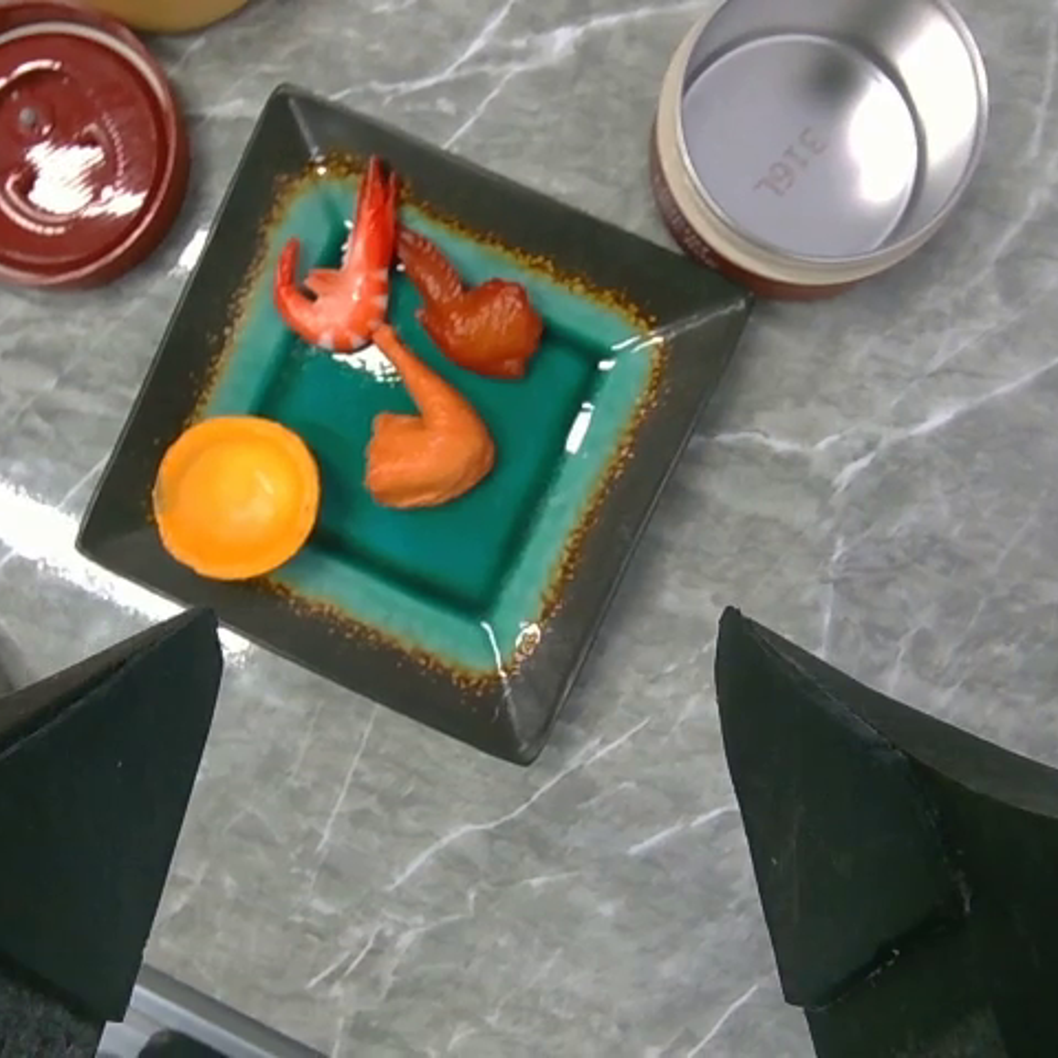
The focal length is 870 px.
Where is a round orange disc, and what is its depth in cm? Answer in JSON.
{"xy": [239, 479], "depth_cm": 33.2}
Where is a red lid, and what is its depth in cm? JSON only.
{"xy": [42, 137], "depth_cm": 36.3}
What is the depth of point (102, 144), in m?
0.361
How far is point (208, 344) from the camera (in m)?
0.349
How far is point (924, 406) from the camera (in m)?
0.359
